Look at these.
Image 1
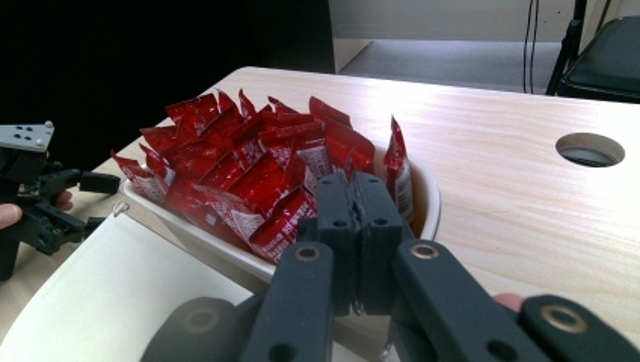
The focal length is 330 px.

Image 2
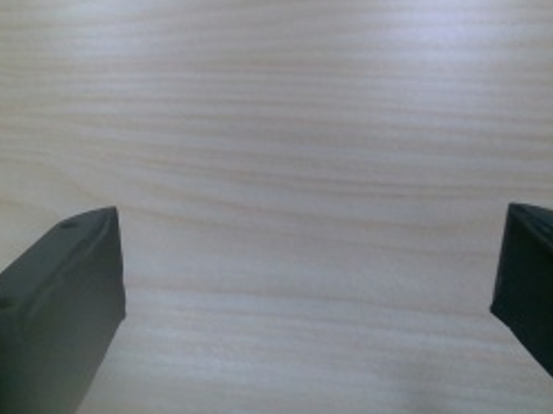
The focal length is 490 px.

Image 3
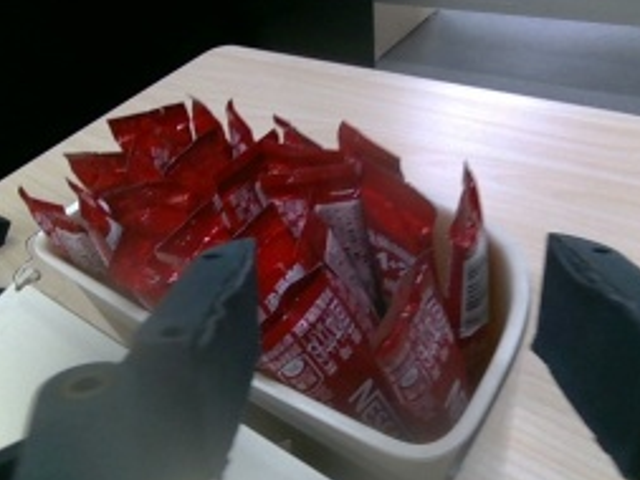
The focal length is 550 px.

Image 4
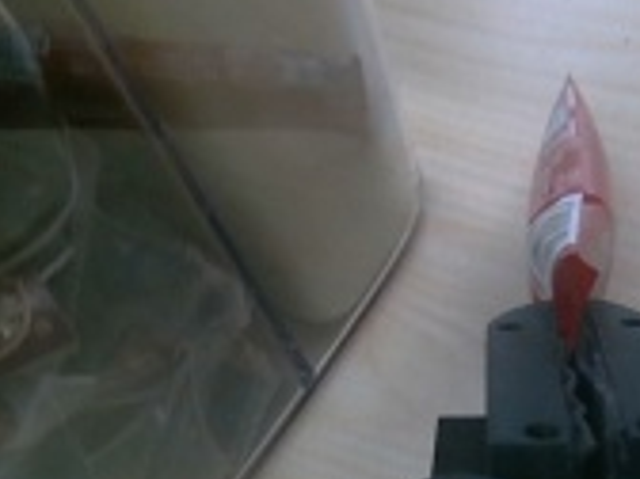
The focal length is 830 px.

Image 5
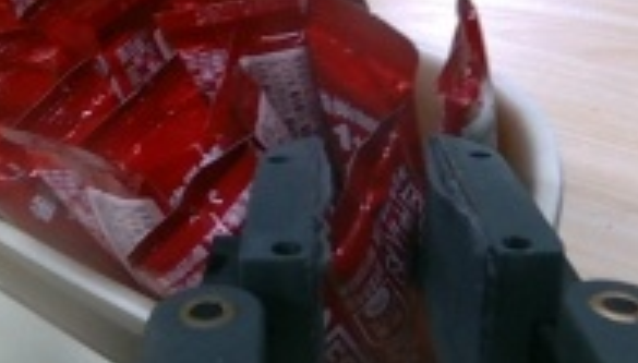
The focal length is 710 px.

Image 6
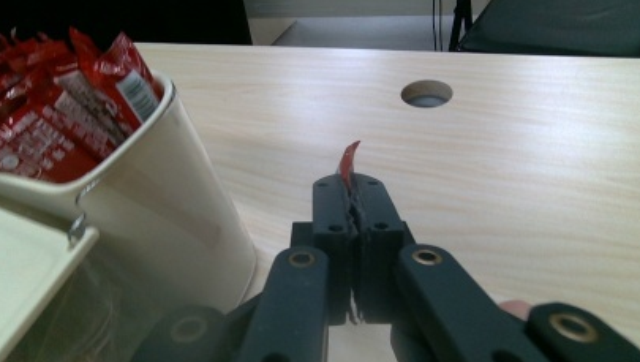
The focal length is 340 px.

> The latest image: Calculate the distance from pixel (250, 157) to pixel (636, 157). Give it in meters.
roughly 0.303 m
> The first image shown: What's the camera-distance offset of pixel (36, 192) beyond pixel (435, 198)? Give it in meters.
roughly 0.200 m
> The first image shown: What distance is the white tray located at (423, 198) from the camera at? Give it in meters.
roughly 0.130 m
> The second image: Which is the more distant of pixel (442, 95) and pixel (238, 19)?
pixel (238, 19)
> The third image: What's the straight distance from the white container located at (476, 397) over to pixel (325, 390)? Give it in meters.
roughly 0.038 m
